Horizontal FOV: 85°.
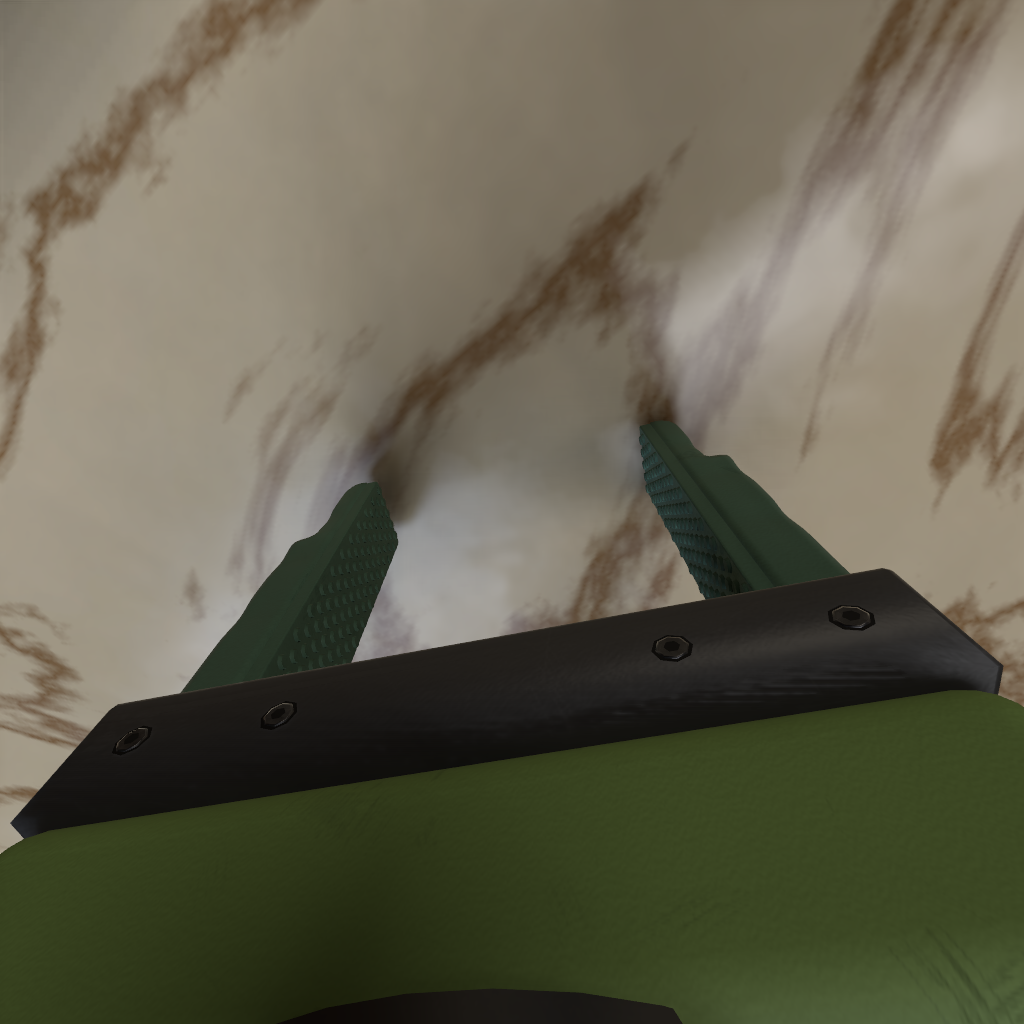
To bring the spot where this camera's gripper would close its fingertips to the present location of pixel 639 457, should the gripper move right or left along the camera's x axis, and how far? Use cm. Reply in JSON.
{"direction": "right", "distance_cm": 4.1}

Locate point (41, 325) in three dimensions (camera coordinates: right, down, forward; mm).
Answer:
(-151, -60, 180)

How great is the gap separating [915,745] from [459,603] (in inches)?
6.83

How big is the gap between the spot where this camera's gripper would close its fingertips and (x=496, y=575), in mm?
38

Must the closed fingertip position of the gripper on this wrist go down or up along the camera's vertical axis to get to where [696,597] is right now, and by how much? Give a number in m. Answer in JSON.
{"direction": "down", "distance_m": 0.039}

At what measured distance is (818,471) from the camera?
0.588 ft

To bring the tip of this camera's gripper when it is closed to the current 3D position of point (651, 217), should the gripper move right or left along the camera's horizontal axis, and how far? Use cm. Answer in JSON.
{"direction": "right", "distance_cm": 3.8}

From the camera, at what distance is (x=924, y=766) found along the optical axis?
1.84 inches

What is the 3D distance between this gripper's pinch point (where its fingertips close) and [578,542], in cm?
3.2

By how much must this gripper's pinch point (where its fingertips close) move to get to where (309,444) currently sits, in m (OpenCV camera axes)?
(-0.069, -0.014, 0.004)

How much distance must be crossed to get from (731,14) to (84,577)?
27.9 centimetres

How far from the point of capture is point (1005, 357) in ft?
0.53

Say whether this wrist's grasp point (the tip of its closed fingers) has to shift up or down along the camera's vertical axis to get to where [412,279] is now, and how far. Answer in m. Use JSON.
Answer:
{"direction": "up", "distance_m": 0.060}

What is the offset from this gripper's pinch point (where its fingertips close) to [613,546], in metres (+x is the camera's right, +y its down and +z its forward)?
(0.035, 0.020, 0.011)

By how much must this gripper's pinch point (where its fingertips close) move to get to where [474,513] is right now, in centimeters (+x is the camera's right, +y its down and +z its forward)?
(-1.3, 0.9, 1.0)

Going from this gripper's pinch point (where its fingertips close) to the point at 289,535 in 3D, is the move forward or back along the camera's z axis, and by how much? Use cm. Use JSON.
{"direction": "forward", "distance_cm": 2.0}

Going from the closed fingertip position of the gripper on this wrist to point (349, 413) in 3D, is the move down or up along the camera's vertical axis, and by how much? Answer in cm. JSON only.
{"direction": "up", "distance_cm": 2.4}

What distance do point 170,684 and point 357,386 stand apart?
16.5 centimetres

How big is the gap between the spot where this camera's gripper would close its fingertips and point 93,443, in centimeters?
14.8

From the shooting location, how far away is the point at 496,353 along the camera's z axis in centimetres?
17.2
